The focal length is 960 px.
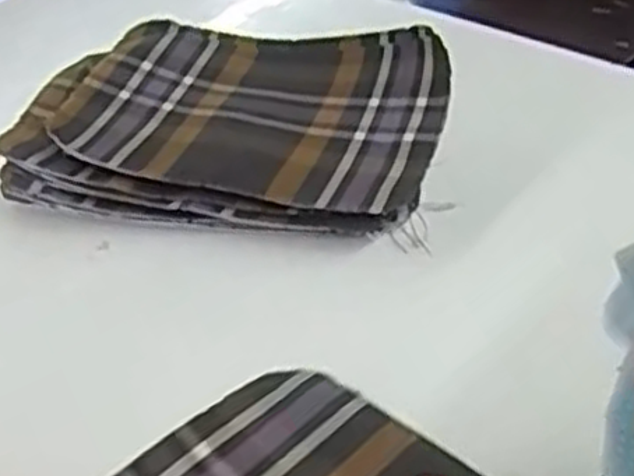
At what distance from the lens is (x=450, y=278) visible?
426mm

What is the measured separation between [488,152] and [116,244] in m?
0.184

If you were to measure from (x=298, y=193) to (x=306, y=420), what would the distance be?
0.413 ft

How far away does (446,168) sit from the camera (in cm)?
46.1

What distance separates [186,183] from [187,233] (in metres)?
0.024

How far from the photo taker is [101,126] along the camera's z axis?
0.497m

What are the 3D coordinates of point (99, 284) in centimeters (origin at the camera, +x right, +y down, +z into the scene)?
(-10.1, 2.1, 44.4)

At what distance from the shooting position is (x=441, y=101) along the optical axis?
0.481m

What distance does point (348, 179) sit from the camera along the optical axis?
453 mm

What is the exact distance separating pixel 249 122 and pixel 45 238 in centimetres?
12.2

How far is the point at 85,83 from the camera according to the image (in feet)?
1.705

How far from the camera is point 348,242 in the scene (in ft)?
1.442

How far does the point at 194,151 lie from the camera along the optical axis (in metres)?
0.480

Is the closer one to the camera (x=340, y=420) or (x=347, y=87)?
(x=340, y=420)

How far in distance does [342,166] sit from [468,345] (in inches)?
4.56

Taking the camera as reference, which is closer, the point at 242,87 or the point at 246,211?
the point at 246,211

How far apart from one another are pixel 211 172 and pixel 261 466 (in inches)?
6.57

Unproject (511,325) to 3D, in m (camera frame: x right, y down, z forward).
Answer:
(0.081, 0.036, 0.399)

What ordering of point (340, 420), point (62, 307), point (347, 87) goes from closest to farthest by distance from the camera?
point (340, 420)
point (62, 307)
point (347, 87)

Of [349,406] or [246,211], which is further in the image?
[246,211]

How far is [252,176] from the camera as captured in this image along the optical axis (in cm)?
45.3

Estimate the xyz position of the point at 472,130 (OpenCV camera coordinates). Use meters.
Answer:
(0.076, -0.052, 0.468)

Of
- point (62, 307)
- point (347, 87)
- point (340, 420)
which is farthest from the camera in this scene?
point (347, 87)
